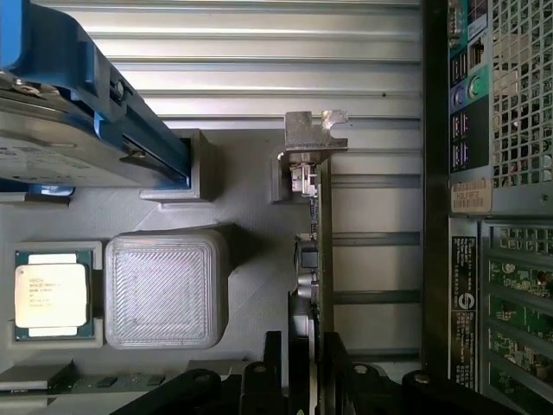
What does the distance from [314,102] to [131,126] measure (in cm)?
15.0

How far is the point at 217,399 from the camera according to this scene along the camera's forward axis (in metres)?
0.086

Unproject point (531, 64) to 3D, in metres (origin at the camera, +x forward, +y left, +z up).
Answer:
(0.148, -0.112, 0.065)

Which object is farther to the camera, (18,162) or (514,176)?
(514,176)

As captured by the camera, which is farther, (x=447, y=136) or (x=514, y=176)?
(x=447, y=136)

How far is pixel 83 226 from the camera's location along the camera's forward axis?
21.6cm

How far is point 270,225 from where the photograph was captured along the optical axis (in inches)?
8.69

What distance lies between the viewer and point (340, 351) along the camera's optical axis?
11.0 centimetres

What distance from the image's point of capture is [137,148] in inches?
4.75

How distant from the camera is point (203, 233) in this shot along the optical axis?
0.278ft

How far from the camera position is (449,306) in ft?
0.690

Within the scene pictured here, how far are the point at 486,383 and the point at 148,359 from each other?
0.688 feet

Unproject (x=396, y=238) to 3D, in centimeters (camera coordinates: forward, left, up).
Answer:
(22.8, -8.1, -1.8)

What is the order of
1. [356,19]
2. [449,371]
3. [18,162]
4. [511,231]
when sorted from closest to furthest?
[18,162]
[511,231]
[449,371]
[356,19]

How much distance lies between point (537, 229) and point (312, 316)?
4.84 inches

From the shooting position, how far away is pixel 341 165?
9.00 inches

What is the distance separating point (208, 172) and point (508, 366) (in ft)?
0.673

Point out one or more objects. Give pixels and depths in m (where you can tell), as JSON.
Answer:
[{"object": "gpu", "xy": [320, 250]}, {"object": "grey parts tray", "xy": [243, 199], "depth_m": 0.221}, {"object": "square CPU chip", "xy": [49, 293], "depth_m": 0.200}]
